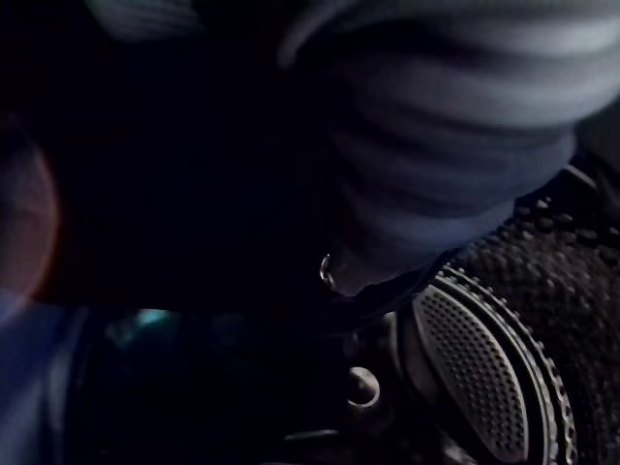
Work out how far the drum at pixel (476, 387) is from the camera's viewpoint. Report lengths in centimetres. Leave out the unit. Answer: 44.3
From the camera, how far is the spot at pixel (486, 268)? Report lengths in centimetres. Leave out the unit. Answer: 47.0
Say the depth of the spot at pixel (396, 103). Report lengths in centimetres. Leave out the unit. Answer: 5.6
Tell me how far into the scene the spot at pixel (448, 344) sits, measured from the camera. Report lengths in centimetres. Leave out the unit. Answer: 46.7
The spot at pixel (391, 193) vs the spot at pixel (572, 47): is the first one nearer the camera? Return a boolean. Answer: False
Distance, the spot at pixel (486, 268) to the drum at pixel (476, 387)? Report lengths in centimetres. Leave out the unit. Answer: 18.1
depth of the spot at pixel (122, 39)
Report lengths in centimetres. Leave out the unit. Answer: 7.1
